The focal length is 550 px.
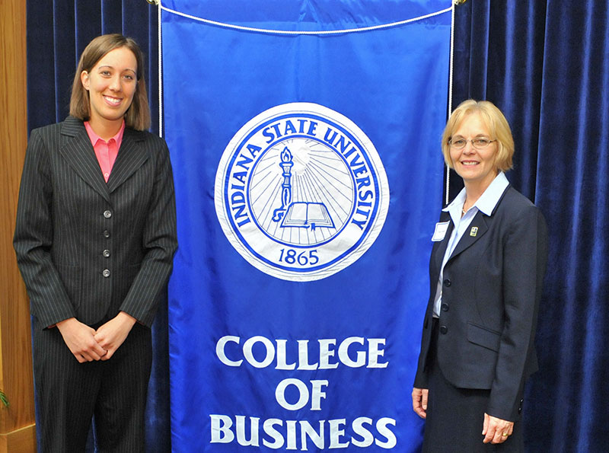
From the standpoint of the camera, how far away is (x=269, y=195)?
7.01 feet

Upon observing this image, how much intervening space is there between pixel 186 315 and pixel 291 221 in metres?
0.56

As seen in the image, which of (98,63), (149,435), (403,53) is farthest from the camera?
(149,435)

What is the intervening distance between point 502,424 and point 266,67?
148 cm

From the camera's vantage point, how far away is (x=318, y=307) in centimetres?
217

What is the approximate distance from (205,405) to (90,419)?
0.57 m

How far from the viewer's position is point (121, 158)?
1.66 metres

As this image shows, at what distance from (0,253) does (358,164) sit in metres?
1.55

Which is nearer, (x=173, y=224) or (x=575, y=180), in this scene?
(x=173, y=224)

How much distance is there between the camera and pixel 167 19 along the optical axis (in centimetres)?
210

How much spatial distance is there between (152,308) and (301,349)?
727mm

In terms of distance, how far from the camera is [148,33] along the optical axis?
7.89 feet

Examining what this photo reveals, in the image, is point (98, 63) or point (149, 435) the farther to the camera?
point (149, 435)

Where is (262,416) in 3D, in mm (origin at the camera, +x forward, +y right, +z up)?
(2186, -169, -759)

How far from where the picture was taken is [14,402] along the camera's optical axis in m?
2.41

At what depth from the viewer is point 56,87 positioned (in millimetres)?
2422

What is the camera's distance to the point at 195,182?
2137mm

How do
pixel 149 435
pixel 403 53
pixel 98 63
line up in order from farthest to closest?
pixel 149 435 → pixel 403 53 → pixel 98 63

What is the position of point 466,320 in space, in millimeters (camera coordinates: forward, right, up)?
(1537, 454, -263)

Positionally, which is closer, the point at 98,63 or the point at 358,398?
the point at 98,63

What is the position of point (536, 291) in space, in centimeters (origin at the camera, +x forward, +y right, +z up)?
(148, 63, -18)

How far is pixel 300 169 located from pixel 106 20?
3.65 ft

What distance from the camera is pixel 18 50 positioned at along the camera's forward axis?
2.35m
